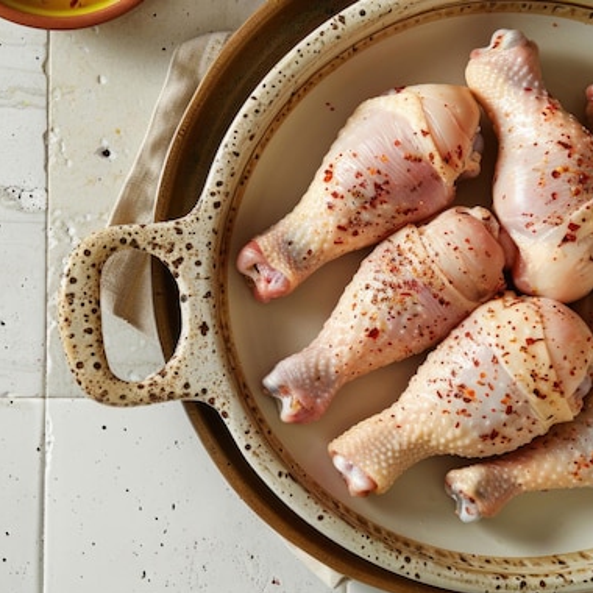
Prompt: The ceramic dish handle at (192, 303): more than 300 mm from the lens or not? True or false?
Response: true

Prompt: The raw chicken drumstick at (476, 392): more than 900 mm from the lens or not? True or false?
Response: false

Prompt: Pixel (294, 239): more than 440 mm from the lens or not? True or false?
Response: true

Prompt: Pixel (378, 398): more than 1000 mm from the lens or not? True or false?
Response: false

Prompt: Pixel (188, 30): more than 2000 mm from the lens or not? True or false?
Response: false

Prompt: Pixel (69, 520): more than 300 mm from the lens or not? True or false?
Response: true

